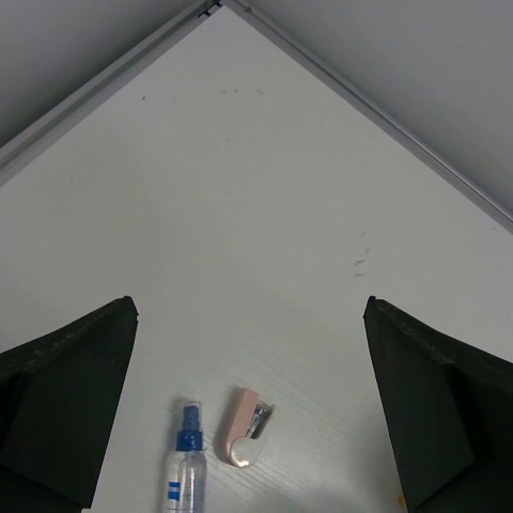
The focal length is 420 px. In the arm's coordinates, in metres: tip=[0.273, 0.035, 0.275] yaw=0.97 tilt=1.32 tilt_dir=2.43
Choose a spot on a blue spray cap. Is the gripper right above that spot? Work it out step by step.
Blue spray cap: pixel (189, 437)
Going straight down, the gripper lands at: (146, 392)
Offset right in the image ~ 0.037 m
Offset up in the image ~ -0.038 m
Image right, in the arm's axes = (cos(yaw), sin(yaw)) = (cos(0.97), sin(0.97)) = (0.565, 0.825)
Image up, in the arm's axes = (-sin(yaw), cos(yaw)) = (-0.825, 0.565)
Move = offset right * image right + offset up * image up = 0.037 * (0.565, 0.825) + (-0.038) * (-0.825, 0.565) = (0.052, 0.009) m
Target = tip + move = (0.273, 0.035) + (0.052, 0.009) = (0.325, 0.044) m
Length of the move = sqrt(0.052**2 + 0.009**2) = 0.053 m
Lined up (within 0.02 m)? 0.053 >= 0.02, so no
